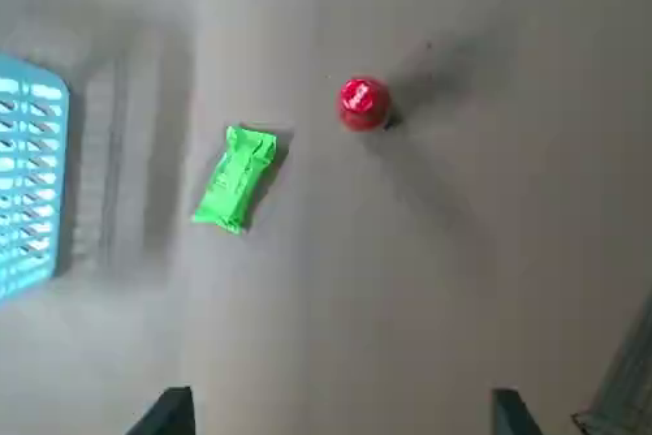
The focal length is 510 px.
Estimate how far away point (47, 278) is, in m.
0.592
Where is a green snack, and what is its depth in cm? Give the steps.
Position in the image: (251, 149)
Edges: (218, 224), (255, 130)
Span in the image = sqrt((255 - 218)^2 + (224 - 130)^2) = 101 px
Real span ≈ 11.5 cm
Depth = focal length * real span / span in the image = 510 * 11.5 / 101 = 58.1 cm
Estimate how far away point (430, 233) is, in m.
0.592
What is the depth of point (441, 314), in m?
0.603
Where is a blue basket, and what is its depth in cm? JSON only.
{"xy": [12, 103], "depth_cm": 48.7}
